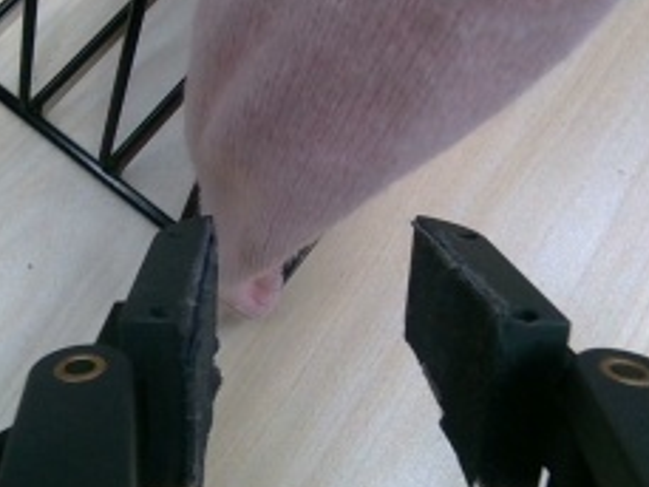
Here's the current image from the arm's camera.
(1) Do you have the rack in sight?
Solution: yes
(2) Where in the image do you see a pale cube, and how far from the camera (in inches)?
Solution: pale cube not visible
